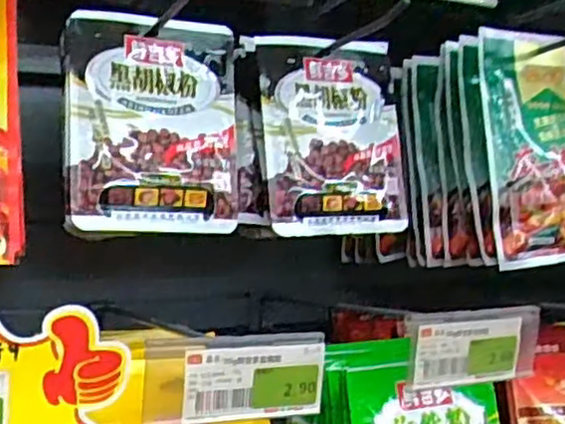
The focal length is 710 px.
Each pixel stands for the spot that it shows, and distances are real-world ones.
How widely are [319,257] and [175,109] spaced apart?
313 mm

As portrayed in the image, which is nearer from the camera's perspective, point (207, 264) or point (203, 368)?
point (203, 368)

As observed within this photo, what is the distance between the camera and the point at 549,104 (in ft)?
2.007

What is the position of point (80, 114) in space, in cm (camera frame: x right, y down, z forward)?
(-13.9, -6.7, 48.4)

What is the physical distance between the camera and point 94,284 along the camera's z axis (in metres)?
0.692

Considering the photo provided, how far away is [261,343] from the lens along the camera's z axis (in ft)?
1.274

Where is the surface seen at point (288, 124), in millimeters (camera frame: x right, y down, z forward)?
(5, -69, 559)

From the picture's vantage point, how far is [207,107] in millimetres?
530

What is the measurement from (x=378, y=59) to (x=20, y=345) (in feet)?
1.294

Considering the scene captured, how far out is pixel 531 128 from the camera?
598mm

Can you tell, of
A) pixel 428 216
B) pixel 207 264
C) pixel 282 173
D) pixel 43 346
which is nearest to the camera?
pixel 43 346

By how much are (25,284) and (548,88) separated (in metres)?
0.507

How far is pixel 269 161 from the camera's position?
550 mm

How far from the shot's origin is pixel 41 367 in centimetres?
33.2

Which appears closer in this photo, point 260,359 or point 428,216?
point 260,359

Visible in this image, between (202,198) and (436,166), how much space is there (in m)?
0.245

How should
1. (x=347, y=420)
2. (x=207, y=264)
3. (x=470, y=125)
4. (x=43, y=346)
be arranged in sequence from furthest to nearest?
(x=207, y=264), (x=470, y=125), (x=347, y=420), (x=43, y=346)

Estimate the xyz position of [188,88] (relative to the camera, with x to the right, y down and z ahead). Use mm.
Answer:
(-70, -93, 529)

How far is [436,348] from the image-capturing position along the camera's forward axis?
434 millimetres

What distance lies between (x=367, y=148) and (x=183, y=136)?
0.158 meters

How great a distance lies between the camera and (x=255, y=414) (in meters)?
0.388

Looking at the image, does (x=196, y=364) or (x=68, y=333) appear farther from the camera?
(x=196, y=364)

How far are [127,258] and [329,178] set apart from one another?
0.245 m
